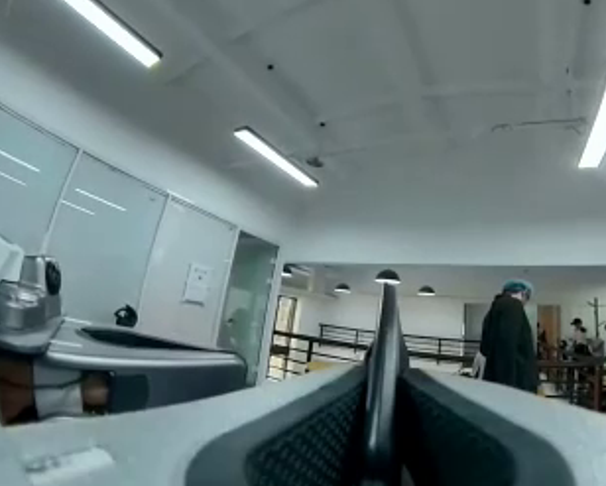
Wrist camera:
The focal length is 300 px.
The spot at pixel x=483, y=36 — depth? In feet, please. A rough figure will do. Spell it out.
Six feet.
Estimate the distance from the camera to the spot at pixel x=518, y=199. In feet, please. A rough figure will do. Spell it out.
Ten feet.
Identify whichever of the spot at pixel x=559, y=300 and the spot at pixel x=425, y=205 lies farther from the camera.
The spot at pixel x=559, y=300.
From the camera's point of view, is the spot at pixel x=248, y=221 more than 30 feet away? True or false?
False.
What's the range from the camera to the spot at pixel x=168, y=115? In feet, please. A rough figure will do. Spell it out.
Eleven feet.
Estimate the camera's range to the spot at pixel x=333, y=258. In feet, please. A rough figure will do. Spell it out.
Fifteen feet.
